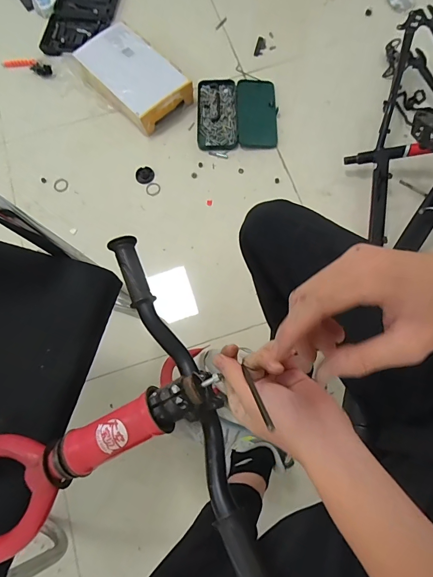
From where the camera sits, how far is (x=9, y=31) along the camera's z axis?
1.204m

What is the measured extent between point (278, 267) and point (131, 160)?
77.5 cm

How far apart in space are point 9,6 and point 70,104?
0.466 meters

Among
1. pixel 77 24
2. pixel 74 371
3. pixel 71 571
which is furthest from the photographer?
pixel 77 24

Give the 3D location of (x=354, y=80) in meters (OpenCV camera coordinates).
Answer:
(0.444, -0.670, 1.166)

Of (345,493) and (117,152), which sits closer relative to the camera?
(345,493)

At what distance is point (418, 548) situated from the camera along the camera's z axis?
0.252 metres

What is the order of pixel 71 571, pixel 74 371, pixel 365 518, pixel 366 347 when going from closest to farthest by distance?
pixel 366 347 < pixel 365 518 < pixel 74 371 < pixel 71 571

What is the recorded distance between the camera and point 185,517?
83.5 cm

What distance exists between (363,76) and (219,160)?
21.89 inches

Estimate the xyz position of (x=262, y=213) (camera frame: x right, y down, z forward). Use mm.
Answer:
(64, -104, 501)

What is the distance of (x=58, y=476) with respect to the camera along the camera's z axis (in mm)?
365

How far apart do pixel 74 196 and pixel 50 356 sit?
0.726 m

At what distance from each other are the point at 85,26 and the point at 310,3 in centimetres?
75.5

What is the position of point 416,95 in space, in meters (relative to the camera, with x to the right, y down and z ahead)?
(0.616, -0.594, 1.113)

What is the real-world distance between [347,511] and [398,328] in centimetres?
14.5

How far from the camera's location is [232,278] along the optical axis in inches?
38.89

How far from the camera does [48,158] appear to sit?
1106mm

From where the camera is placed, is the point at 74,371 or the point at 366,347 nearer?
the point at 366,347

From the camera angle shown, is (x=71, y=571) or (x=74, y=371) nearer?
(x=74, y=371)

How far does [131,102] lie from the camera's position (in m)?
1.056

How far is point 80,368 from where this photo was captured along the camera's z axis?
476mm

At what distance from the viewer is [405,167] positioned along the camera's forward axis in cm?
107.2
